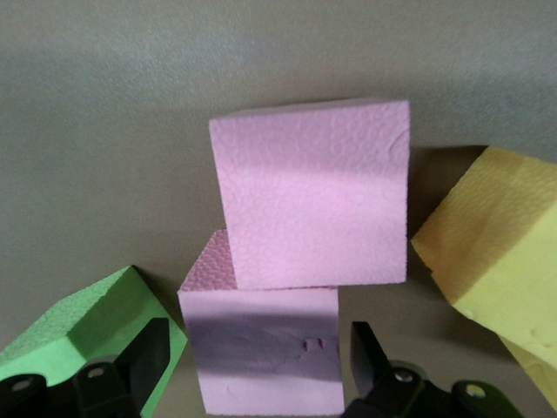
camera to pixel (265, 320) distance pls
about 13 cm

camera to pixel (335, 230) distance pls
about 11 cm

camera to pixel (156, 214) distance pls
about 18 cm

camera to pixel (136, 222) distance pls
about 19 cm

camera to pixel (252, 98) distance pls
about 16 cm

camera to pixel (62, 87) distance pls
about 16 cm

